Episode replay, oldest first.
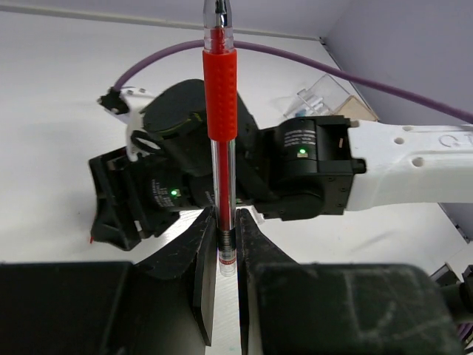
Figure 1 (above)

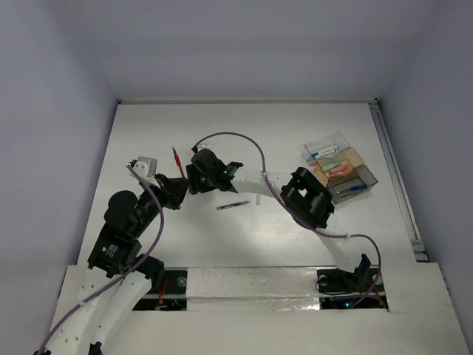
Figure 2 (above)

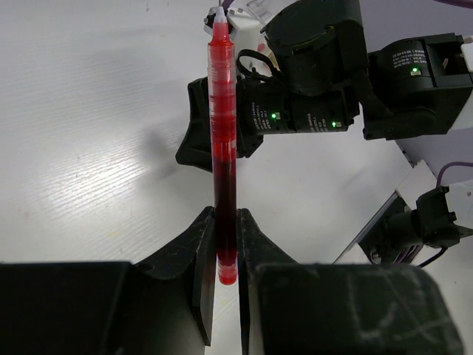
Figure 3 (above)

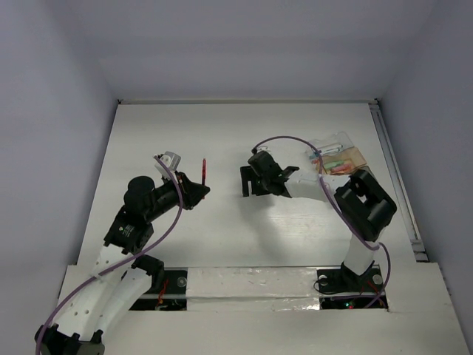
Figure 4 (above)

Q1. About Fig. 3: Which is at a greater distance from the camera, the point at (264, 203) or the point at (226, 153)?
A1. point at (264, 203)

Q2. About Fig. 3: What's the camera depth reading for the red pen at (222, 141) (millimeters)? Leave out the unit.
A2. 107

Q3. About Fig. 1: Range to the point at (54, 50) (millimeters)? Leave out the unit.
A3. 479

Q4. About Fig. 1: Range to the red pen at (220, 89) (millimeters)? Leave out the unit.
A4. 91

